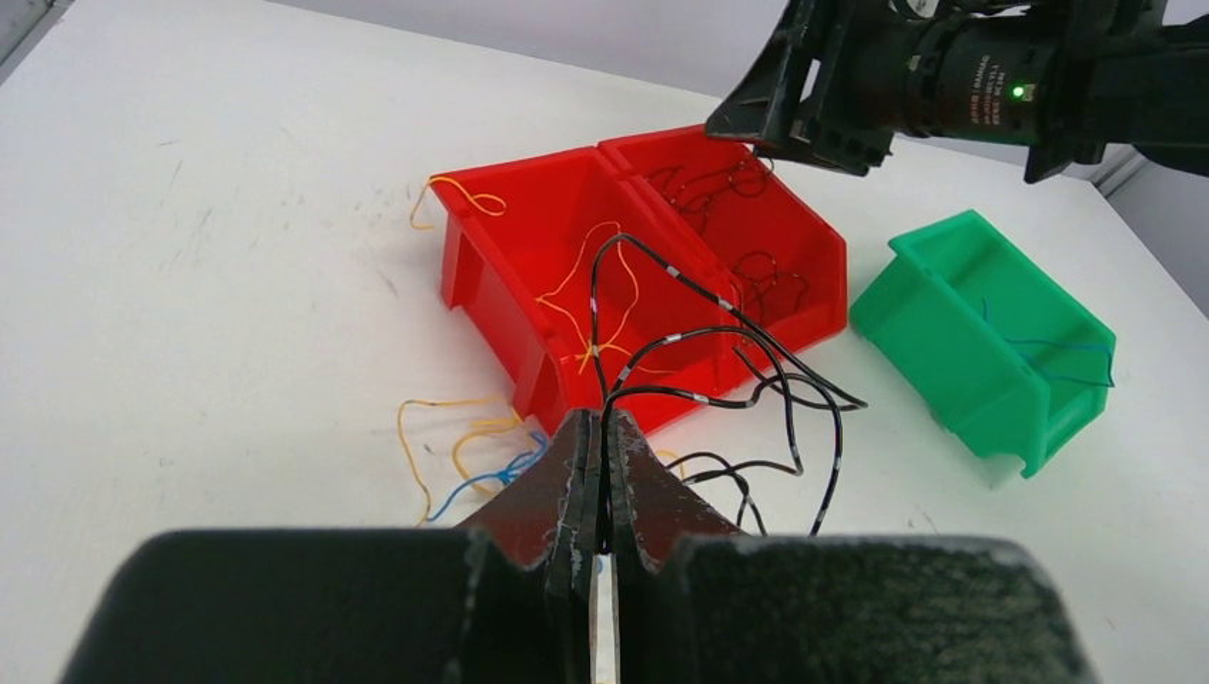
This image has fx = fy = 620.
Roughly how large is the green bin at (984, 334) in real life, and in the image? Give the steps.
Real span ≈ 18.9 cm
Edges: (894, 260), (1082, 426)
Span in pixels = √((1082 − 894)² + (426 − 260)²) = 251 px
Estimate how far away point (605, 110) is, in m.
0.58
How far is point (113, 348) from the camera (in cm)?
32.4
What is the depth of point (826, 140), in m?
0.35
